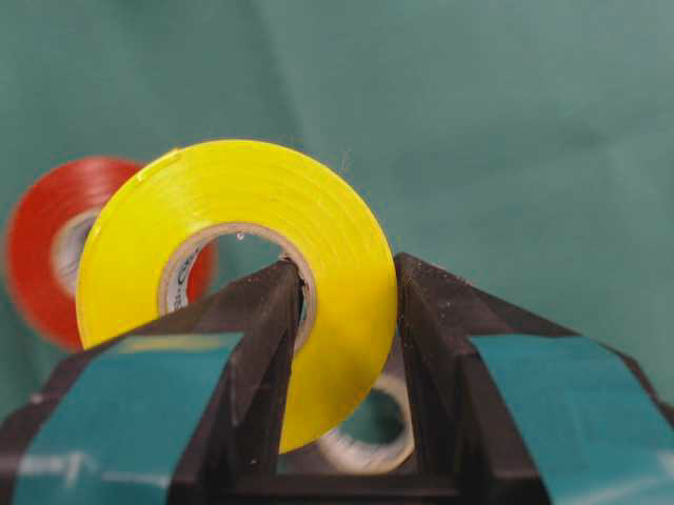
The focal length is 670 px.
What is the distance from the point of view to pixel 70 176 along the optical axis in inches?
9.63

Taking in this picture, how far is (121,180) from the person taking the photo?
0.24 metres

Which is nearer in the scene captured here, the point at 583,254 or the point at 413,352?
the point at 413,352

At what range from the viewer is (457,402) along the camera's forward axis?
103 mm

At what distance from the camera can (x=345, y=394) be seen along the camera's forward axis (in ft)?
0.48

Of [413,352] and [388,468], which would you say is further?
[388,468]

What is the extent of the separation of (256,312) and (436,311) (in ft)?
0.10

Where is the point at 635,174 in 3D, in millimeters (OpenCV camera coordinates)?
(117, -28, 253)

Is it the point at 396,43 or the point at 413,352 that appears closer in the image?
the point at 413,352

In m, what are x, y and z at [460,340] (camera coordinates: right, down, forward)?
(0.021, 0.014, 0.102)

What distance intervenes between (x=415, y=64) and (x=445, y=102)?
0.02m

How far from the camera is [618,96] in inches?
9.91

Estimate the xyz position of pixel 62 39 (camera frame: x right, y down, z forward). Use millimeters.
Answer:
(-104, -82, 263)

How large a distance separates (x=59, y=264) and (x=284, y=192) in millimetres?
144

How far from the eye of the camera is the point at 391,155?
0.26m

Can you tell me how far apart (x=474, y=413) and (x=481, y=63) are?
0.19 metres

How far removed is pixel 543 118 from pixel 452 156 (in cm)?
3.7

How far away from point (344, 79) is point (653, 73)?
0.381 feet

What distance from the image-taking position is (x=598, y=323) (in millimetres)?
256

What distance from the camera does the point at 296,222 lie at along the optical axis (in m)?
0.14

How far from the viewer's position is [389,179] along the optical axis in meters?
0.26
